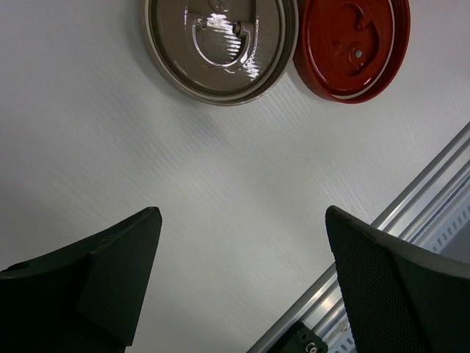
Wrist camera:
If the grey-brown lid at column 219, row 44 were turned to face toward the red lid at column 352, row 44, which way would it face in the image, right or left?
Answer:
right
When the wrist drifts left in the image from above the red lid at column 352, row 44, is it going toward or away from the grey-brown lid at column 219, row 44?
Answer:
toward
